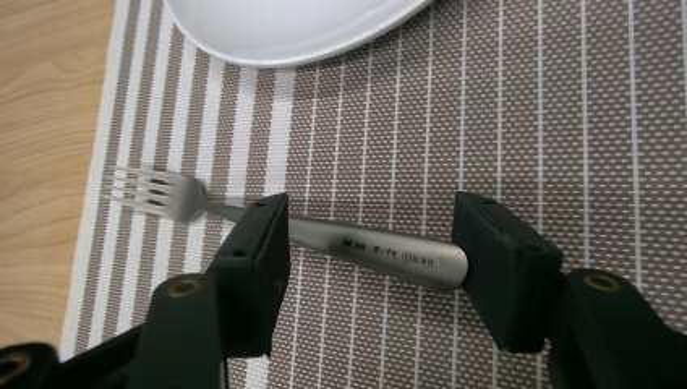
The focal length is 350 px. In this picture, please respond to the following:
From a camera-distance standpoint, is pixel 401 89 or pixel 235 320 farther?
pixel 401 89

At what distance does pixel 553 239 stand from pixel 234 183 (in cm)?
13.6

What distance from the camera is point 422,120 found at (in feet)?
0.45

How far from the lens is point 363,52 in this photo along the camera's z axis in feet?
0.50

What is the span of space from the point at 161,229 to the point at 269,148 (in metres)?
0.08

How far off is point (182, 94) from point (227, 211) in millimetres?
80

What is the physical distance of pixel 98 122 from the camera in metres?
0.23

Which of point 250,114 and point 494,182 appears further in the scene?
point 250,114

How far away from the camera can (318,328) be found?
0.14 meters

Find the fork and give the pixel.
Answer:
(373,248)

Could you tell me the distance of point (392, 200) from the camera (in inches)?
5.44

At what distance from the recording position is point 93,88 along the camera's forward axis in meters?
0.23

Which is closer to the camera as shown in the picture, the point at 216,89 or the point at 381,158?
the point at 381,158

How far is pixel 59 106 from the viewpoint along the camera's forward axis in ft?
0.82

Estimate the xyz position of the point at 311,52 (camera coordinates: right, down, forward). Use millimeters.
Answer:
(-12, -57, 141)

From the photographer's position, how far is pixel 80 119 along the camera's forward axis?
23.6 cm

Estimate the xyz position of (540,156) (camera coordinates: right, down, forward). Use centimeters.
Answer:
(6.7, -1.3, 11.9)

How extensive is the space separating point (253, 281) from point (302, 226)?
47 mm
